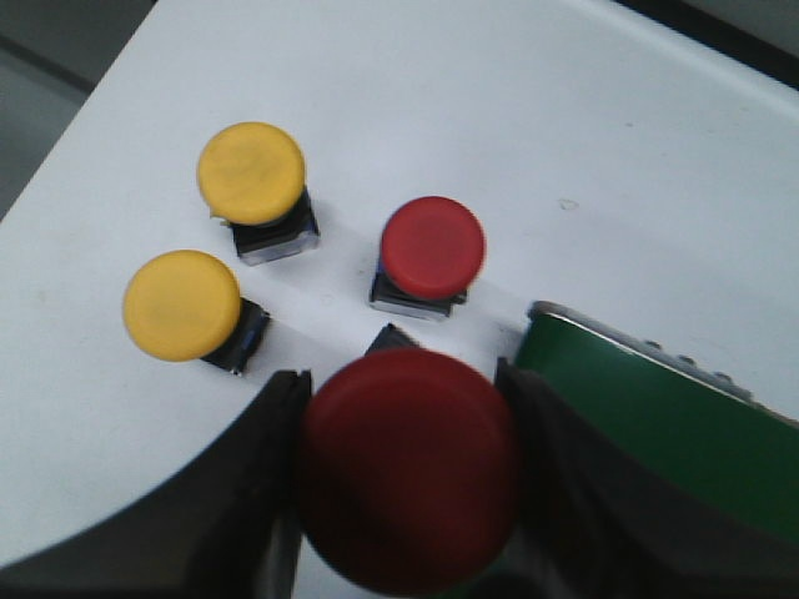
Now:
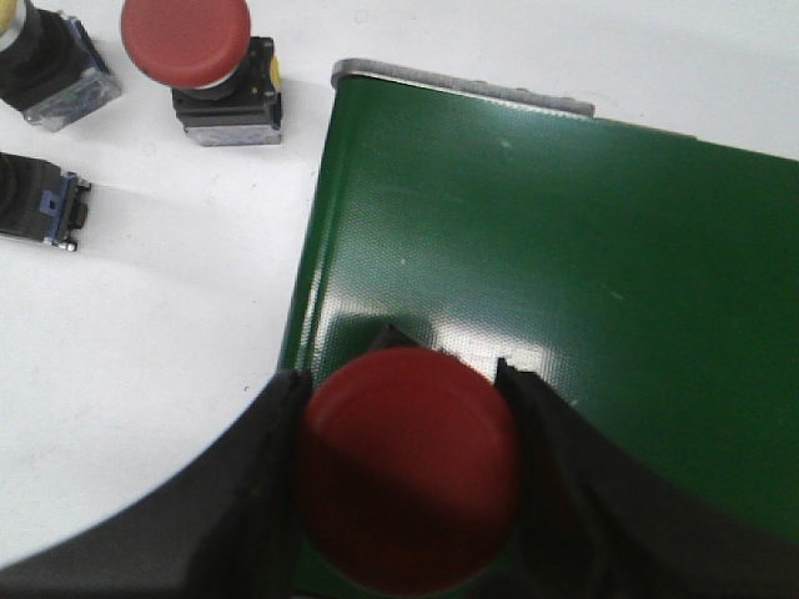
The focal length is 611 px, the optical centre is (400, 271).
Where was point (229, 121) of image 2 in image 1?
[414, 305]
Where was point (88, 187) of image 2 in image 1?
[267, 321]
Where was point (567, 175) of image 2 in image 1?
[716, 445]
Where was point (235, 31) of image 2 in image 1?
[468, 262]
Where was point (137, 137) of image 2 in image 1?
[319, 287]
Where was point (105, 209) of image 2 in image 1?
[276, 343]
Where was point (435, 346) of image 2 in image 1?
hidden
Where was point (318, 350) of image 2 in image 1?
hidden
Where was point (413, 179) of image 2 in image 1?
[587, 416]
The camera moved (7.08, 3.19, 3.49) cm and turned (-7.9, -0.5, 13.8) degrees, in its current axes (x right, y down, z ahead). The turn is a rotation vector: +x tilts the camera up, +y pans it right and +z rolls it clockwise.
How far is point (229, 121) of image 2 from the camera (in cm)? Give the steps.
Same point in image 1: (414, 305)
Lens distortion: small
With the camera's turn undone = (414, 305) rotated by (7.9, 0.5, -13.8) degrees = (417, 216)
Shift in x = 417 - 229 = 188 px
Pixels from centre = 417 - 400 = 17 px
Depth = (focal length * move right - pixels from centre * move ahead) / shift = (611 * 7.08 - 17 * 3.49) / 188 = (4325.88 - 59.33) / 188 = 4266.55 / 188 = 22.7 cm
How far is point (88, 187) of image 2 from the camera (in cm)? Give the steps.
Same point in image 1: (267, 321)
Lens distortion: small
With the camera's turn undone = (267, 321) rotated by (7.9, 0.5, -13.8) degrees = (279, 267)
Shift in x = 279 - 88 = 191 px
Pixels from centre = 279 - 400 = -121 px
Depth = (focal length * move right - pixels from centre * move ahead) / shift = (611 * 7.08 - (-121) * 3.49) / 191 = (4325.88 - (-422.29)) / 191 = 4748.17 / 191 = 24.9 cm
